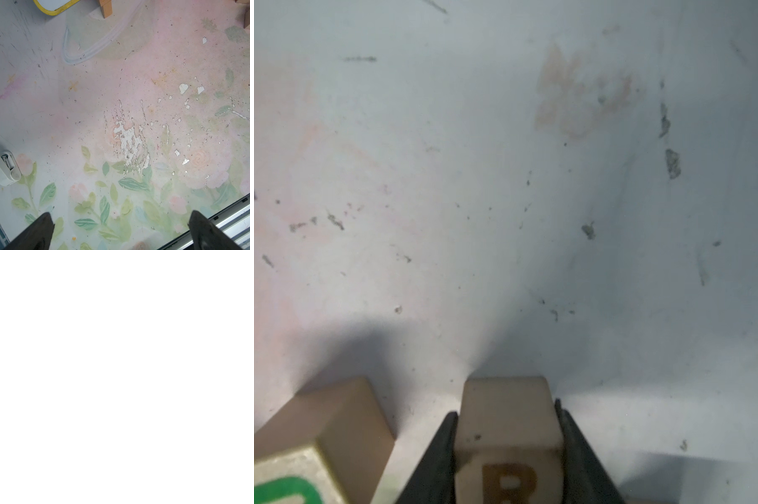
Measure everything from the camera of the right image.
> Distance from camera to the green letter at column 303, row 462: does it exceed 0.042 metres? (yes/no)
Yes.
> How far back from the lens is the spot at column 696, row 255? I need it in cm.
9.8 centimetres.
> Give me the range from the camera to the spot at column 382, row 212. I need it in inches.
3.5 inches.
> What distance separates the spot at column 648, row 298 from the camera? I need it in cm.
10.0 centimetres.
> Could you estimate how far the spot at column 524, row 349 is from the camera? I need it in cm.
10.1 centimetres.
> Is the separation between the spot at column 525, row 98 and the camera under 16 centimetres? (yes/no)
Yes.
